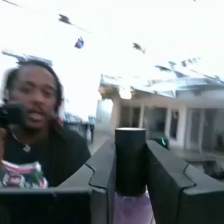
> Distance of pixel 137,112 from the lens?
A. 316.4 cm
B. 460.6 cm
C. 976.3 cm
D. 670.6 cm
B
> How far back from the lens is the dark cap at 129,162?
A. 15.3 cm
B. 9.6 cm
B
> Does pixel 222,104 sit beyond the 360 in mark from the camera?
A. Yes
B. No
B
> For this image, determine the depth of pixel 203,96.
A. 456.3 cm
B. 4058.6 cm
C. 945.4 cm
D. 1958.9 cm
A
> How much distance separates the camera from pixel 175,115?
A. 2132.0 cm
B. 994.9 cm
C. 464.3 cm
C
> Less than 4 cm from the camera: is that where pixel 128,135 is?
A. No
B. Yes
A
